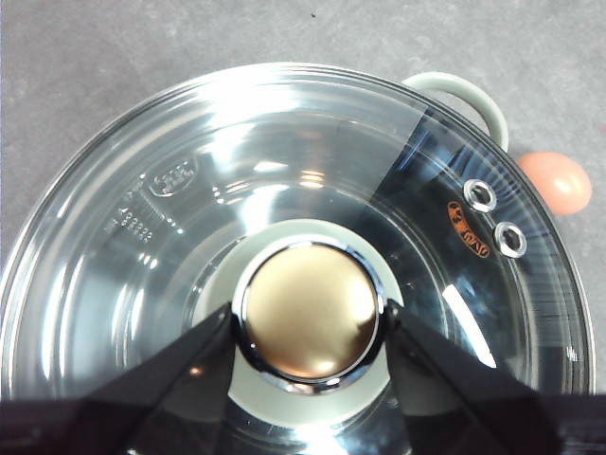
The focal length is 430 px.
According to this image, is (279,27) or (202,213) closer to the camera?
(202,213)

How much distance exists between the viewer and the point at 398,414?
0.184m

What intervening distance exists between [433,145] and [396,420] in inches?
5.09

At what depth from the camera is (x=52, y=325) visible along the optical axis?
182 millimetres

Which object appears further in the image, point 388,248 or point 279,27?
point 279,27

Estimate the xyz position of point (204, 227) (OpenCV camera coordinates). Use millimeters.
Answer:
(-57, 0, 234)

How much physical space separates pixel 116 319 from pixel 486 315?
181mm

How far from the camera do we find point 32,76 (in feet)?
1.154

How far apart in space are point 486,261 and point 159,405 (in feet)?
0.568

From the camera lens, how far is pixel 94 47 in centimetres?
36.2

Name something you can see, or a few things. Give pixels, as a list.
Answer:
- clear glass [284,171]

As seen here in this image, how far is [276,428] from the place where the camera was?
17.0 centimetres

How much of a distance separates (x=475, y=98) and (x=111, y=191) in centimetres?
19.1

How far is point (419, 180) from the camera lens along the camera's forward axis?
0.220m

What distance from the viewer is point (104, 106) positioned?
1.136 feet

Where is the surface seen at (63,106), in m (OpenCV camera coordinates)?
(-0.196, -0.097, 0.345)

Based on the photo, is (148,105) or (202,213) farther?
(202,213)

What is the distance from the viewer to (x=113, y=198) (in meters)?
0.197
